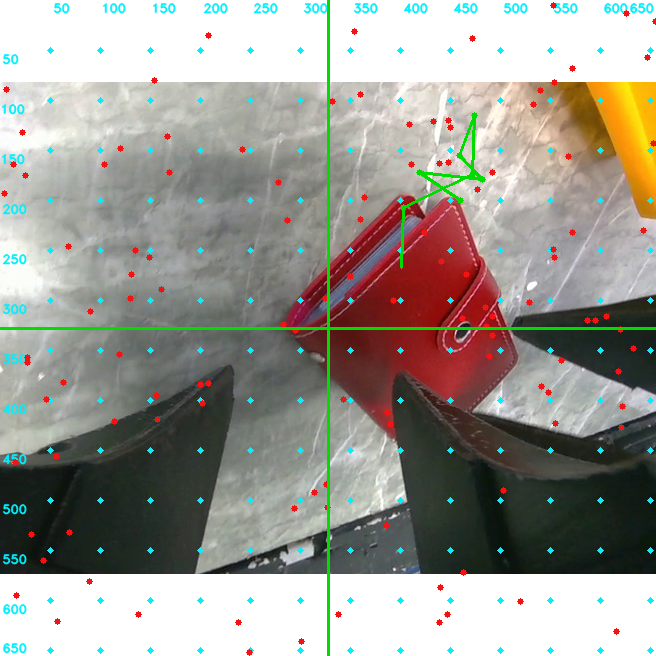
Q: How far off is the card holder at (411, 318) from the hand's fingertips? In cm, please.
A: 4.6 cm.
